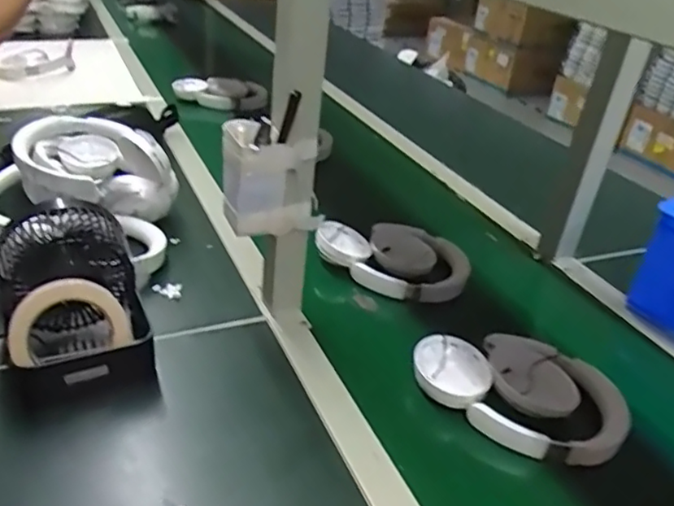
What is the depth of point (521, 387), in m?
0.630
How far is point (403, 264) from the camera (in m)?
0.836
